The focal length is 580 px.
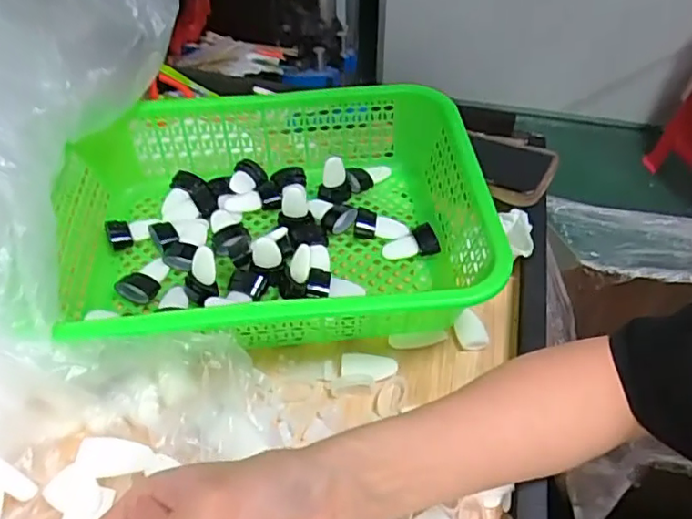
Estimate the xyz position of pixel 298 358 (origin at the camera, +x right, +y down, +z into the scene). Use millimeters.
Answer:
(-38, 78, 460)

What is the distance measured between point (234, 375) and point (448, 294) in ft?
0.508

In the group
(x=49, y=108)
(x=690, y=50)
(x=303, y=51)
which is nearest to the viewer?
(x=49, y=108)

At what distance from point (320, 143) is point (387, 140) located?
7.0cm

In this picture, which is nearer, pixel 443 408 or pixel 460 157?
pixel 443 408

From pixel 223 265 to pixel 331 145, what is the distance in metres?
0.179

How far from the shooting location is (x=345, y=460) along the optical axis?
0.285 m

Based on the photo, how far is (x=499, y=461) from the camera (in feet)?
1.061

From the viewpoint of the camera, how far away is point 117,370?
0.393 m

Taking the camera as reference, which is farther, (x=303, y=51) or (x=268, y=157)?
(x=303, y=51)

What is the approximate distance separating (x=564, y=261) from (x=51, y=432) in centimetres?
53.5

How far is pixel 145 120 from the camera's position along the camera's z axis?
1.860ft

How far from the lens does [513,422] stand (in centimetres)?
32.4

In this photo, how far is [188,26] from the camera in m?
1.471

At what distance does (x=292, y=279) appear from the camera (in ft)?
1.577

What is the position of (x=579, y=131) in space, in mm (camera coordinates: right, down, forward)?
(783, -429, 1916)

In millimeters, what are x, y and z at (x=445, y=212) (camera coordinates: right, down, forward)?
(91, -43, 524)

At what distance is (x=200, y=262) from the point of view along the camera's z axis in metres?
0.483

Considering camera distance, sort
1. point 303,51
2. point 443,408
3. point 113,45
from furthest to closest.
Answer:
1. point 303,51
2. point 113,45
3. point 443,408

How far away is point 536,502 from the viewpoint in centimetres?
35.4

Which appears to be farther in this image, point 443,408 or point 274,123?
point 274,123

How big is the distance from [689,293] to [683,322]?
1.044 feet

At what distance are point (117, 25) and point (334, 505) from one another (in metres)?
0.422
